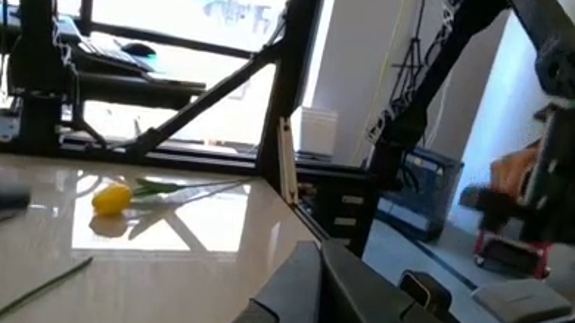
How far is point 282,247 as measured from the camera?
0.59m

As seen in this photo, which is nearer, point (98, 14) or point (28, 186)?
point (28, 186)

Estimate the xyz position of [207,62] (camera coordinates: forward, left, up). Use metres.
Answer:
(3.378, 0.569, 0.692)

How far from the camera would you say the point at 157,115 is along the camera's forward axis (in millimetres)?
1153

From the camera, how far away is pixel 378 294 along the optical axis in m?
0.08

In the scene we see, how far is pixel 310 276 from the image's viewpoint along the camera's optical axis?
83 millimetres

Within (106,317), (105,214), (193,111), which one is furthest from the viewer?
(193,111)

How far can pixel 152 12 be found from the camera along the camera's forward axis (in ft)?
10.54

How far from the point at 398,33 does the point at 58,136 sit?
3179mm

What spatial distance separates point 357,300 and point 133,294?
1.291 feet

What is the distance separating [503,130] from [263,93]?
303.0 centimetres

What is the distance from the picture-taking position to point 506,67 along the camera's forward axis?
136.86 inches

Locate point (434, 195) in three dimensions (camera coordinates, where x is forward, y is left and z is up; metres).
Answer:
(3.496, -1.065, -0.250)

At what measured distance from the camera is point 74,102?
708mm

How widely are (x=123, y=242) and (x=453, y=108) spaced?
3.42 meters

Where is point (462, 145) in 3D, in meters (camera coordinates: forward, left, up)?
(3.678, -1.329, 0.120)

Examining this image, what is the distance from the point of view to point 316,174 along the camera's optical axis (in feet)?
2.95

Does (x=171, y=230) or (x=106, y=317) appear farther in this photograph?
(x=171, y=230)

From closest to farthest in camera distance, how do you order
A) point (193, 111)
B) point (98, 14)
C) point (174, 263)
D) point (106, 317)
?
point (106, 317) → point (174, 263) → point (193, 111) → point (98, 14)

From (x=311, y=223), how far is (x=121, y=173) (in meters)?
0.29

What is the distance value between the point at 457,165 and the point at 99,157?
3164mm

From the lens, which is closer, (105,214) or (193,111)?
(105,214)

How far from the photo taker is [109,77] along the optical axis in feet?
3.58
